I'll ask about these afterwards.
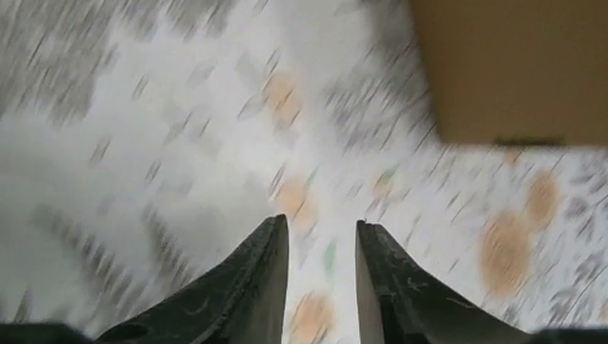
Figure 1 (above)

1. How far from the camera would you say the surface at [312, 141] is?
18.9 cm.
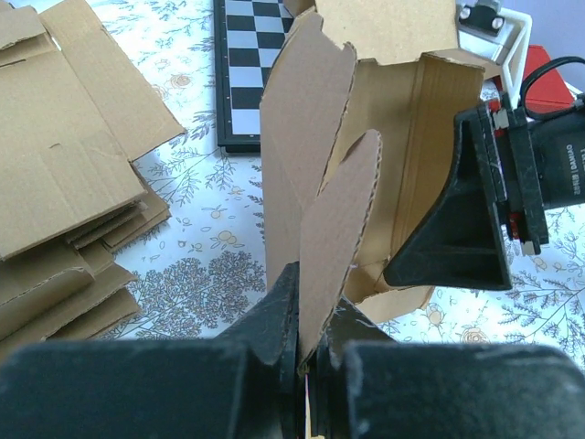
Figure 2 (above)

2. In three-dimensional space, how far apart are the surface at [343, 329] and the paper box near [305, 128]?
The distance is about 7.0 cm.
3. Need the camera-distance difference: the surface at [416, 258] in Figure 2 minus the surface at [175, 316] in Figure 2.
Looks like -6.3 cm.
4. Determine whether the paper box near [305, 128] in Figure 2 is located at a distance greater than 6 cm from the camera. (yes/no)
yes
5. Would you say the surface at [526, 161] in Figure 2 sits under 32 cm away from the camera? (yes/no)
yes
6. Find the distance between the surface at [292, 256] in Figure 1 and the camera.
The surface at [292, 256] in Figure 1 sits about 18.4 cm away.
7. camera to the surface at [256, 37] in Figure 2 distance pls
The depth is 48.6 cm.
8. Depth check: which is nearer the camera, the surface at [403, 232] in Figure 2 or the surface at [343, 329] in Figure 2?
That's the surface at [343, 329] in Figure 2.
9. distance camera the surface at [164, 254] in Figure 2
I'd say 33.3 cm.
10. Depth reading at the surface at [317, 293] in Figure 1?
It's about 19.0 cm away.
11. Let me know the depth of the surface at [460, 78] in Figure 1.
Close to 20.6 cm.
